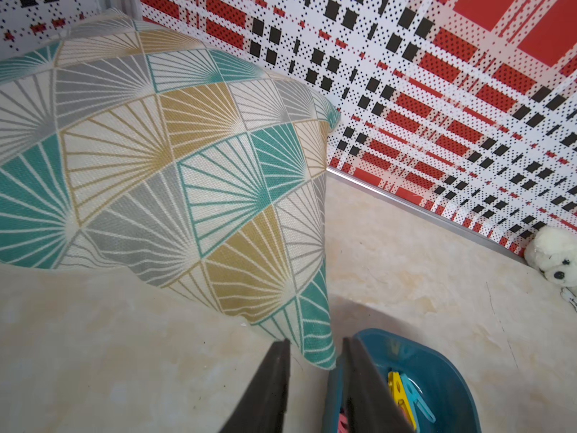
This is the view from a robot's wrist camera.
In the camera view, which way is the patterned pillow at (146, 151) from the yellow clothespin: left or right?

left

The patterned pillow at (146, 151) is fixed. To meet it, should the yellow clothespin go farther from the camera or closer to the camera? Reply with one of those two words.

closer

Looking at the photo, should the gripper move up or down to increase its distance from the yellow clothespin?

up

